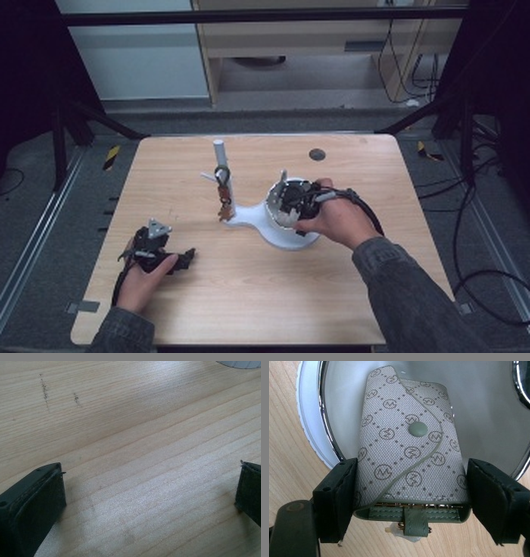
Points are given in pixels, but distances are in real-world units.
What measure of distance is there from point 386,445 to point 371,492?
0.078 feet

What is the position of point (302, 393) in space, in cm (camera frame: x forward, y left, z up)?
(13.5, 7.4, 5.0)

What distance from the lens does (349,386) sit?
0.361 feet

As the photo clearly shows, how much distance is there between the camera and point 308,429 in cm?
14.1

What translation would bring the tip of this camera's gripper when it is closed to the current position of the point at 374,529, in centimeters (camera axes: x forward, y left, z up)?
(7.9, 3.4, -6.9)

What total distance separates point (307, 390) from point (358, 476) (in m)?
0.10

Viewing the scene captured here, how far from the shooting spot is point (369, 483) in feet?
0.26

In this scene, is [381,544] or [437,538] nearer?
[381,544]

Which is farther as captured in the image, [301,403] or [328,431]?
[301,403]

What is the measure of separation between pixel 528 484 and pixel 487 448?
21.6 centimetres

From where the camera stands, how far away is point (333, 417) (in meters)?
0.10

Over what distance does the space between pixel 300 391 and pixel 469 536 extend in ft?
0.85

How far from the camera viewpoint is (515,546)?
11.36 inches

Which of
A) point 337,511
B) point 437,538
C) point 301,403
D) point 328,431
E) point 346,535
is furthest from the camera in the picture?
point 437,538

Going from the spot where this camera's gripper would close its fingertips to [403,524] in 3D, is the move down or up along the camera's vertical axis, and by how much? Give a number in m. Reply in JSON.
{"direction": "down", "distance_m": 0.023}

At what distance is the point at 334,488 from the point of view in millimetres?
65

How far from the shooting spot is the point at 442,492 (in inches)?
3.14

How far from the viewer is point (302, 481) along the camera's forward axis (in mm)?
158

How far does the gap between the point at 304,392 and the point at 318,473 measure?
70 mm

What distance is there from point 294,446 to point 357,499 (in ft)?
0.34

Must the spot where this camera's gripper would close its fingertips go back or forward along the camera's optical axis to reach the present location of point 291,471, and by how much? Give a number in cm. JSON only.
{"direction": "forward", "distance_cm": 4.1}

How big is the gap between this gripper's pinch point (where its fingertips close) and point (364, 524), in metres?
0.11

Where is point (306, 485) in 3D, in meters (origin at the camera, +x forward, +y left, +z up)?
(0.160, 0.085, -0.024)

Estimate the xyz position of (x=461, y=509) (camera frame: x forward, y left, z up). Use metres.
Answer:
(0.085, -0.029, -0.024)

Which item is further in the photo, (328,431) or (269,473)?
(269,473)

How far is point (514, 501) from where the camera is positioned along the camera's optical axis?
63 mm

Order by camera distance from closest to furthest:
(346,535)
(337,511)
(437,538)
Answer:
(337,511)
(346,535)
(437,538)
